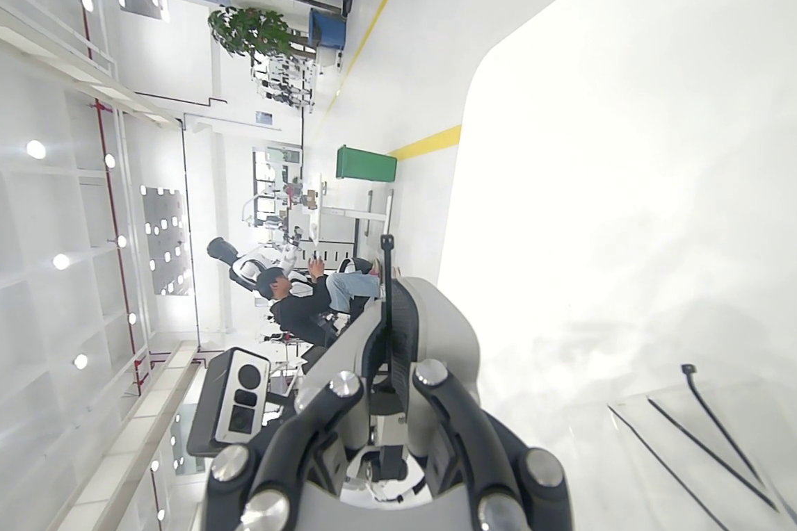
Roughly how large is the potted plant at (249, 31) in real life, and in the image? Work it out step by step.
Physical size ≈ 99.6 cm
Edge pixels: (211, 31), (289, 31)
Apparent size = 289 − 211 = 78 px
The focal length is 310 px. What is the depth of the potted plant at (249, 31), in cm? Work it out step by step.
Distance from the camera = focal length × physical size ÷ apparent size = 310 × 99.6 ÷ 78 = 395.8 cm
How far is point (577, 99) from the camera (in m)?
0.258
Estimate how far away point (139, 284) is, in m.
5.717
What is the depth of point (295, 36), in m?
4.208
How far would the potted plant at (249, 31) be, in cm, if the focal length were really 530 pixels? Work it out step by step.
Distance from the camera = focal length × physical size ÷ apparent size = 530 × 99.6 ÷ 78 = 676.8 cm
